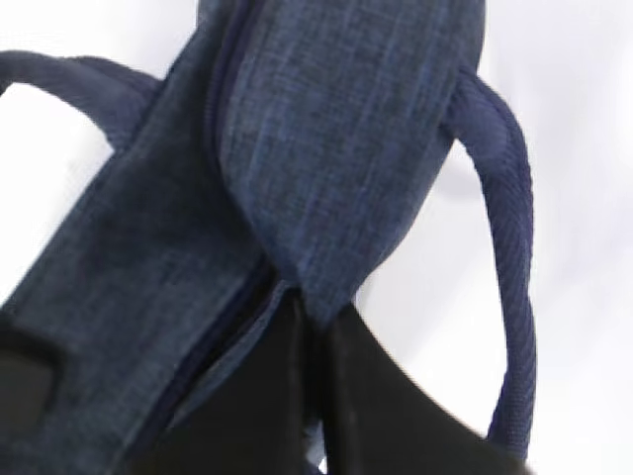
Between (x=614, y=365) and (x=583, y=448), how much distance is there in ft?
0.185

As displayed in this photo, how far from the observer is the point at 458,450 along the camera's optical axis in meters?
0.059

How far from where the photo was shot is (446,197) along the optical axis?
12.58 inches

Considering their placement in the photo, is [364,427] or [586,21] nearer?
[364,427]

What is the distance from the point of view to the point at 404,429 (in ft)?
0.212

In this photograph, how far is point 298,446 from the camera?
6.1 centimetres

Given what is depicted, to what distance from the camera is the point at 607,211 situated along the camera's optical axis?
31.8cm

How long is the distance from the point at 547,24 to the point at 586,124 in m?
0.071

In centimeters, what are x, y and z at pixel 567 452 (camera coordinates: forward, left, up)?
(31.1, -15.8, -14.8)

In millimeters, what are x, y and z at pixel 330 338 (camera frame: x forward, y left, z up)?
(93, -2, -23)

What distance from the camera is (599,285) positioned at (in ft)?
1.042

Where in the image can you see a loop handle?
(509, 248)

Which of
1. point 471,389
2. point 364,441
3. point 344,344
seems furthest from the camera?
point 471,389

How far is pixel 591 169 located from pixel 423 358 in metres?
0.165

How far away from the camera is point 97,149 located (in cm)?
33.8

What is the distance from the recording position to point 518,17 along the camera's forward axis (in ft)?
1.069

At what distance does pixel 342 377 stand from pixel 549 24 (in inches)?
12.84

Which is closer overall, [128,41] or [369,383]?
[369,383]
